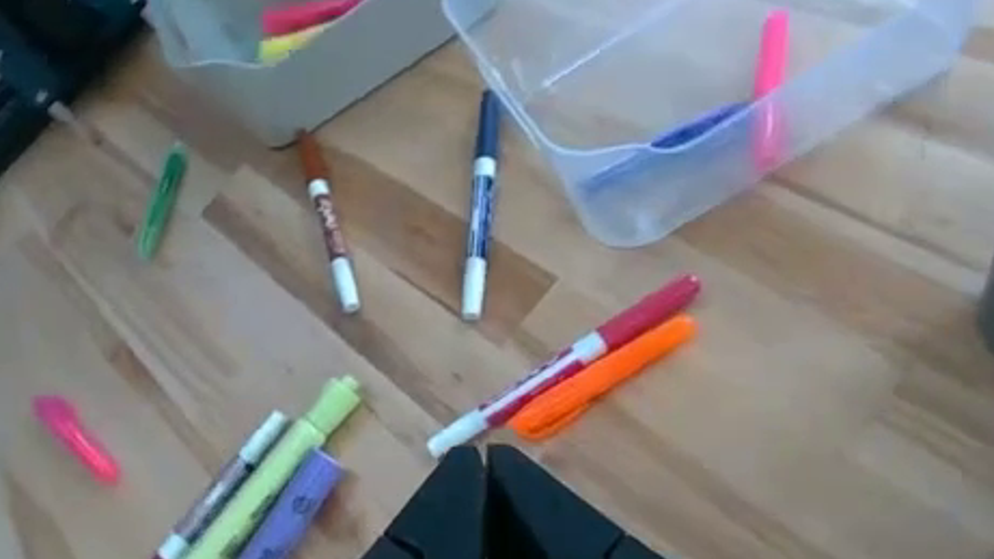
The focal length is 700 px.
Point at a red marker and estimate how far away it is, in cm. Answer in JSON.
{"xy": [660, 305], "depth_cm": 29.7}
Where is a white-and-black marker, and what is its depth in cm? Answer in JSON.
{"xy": [488, 117], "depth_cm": 37.7}
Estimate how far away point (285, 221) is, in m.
0.414
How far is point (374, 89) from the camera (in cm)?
43.2
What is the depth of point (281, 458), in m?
0.330
